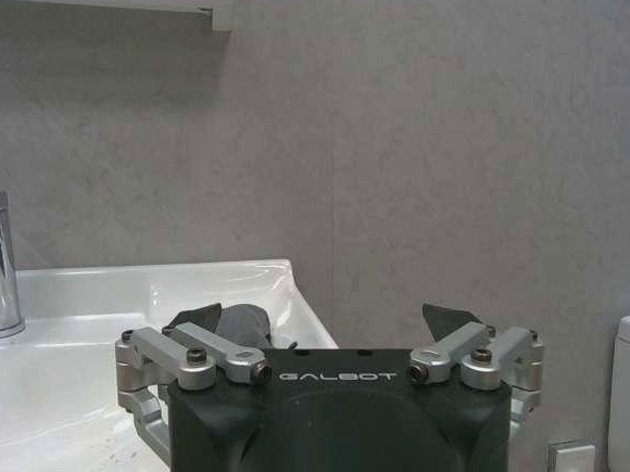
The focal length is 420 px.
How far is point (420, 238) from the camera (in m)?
0.764
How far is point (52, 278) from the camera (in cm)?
61.8
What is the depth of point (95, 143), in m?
0.632
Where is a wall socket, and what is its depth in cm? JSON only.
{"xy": [571, 456], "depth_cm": 84.0}
